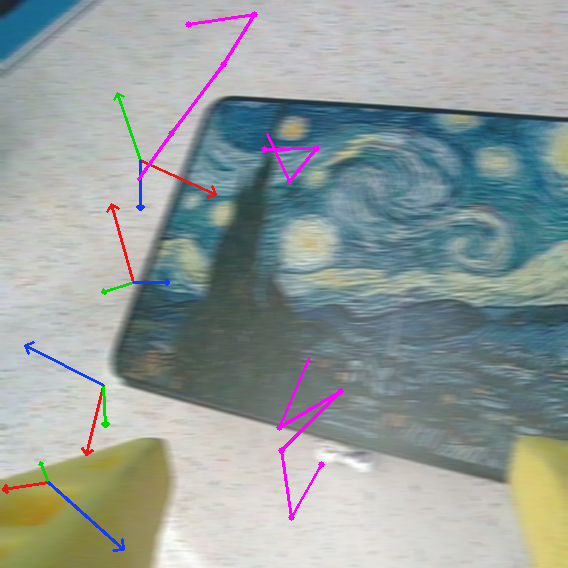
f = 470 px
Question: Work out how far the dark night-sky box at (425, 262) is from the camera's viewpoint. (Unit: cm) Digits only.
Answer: 22.1

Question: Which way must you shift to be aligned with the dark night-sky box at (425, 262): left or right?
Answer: right

